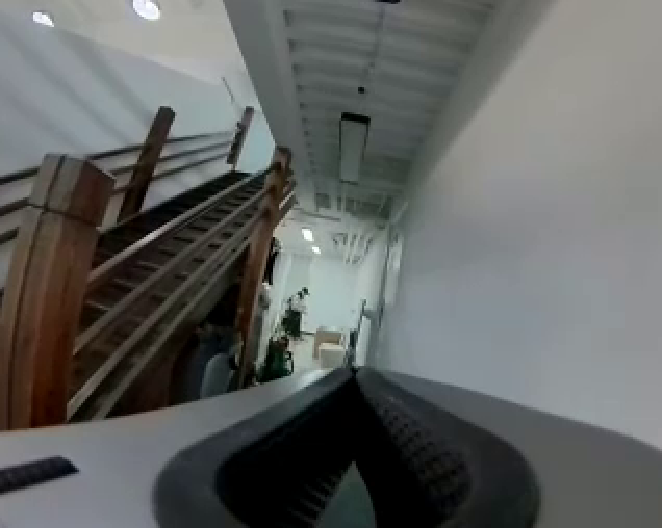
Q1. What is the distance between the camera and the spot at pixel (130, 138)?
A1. About 2.61 m.

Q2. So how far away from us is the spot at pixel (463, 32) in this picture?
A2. About 1.27 m.

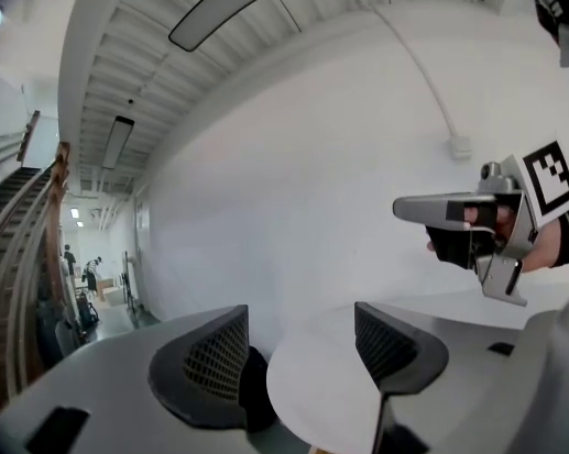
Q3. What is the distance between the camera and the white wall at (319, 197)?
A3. About 0.74 m.

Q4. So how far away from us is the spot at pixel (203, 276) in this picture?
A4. About 1.24 m.

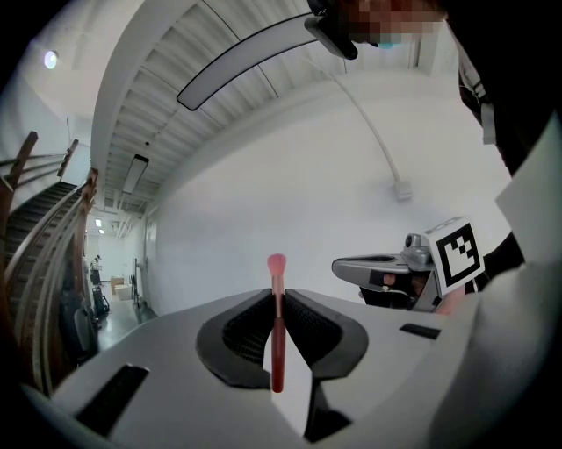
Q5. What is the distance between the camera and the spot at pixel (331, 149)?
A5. About 0.70 m.

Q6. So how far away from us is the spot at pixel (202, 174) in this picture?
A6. About 1.29 m.

